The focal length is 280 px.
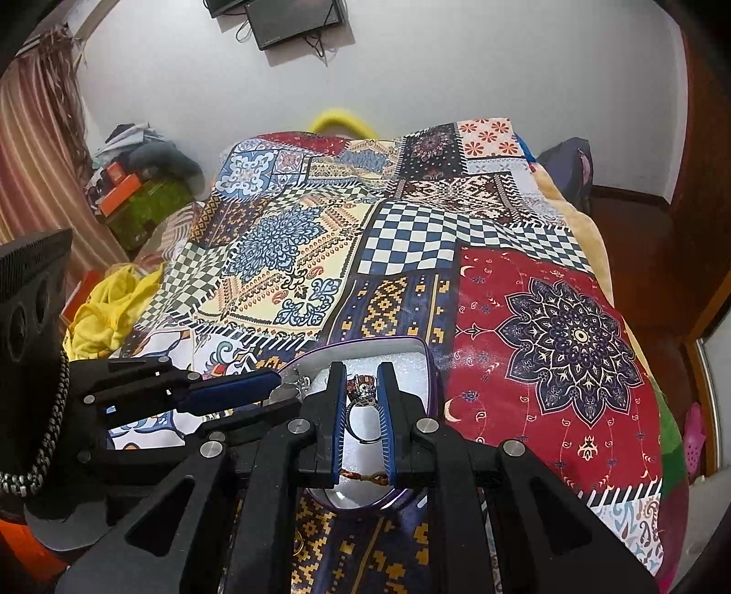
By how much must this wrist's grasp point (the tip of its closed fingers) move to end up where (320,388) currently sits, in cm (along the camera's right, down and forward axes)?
(-2.3, 1.7, 3.8)

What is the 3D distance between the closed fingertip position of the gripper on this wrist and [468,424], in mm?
68

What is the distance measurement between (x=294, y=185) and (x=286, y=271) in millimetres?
313

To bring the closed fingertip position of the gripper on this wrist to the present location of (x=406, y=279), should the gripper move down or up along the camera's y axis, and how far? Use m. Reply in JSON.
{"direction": "up", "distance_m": 0.054}

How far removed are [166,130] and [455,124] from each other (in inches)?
64.93

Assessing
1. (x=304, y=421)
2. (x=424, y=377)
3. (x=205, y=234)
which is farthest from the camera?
(x=205, y=234)

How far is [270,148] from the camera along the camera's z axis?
0.549m

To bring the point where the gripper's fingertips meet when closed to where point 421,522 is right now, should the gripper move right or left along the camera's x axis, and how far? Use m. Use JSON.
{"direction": "right", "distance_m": 0.031}

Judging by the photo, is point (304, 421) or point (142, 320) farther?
point (142, 320)

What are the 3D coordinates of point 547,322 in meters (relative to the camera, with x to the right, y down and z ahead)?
(0.128, 0.014, 0.158)

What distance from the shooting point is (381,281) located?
0.238m

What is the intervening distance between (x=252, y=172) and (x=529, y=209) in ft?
1.751

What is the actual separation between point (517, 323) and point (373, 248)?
146mm

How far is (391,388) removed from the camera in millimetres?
100

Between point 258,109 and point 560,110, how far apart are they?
148.4 centimetres

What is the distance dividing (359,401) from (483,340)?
0.087 m

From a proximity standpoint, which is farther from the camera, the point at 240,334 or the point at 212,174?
the point at 212,174

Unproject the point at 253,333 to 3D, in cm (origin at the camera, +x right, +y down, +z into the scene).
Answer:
(-9.3, 2.8, 24.2)

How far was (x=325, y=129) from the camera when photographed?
45.67 inches

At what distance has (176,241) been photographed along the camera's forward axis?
894 millimetres

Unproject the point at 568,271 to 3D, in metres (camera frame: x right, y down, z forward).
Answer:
(0.196, -0.028, 0.205)

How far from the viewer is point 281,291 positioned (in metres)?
0.262

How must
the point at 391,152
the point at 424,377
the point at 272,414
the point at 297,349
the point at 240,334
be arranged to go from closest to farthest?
the point at 272,414 < the point at 424,377 < the point at 297,349 < the point at 240,334 < the point at 391,152

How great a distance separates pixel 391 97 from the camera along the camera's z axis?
101.6 cm

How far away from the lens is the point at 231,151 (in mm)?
554

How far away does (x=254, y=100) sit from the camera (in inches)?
42.44
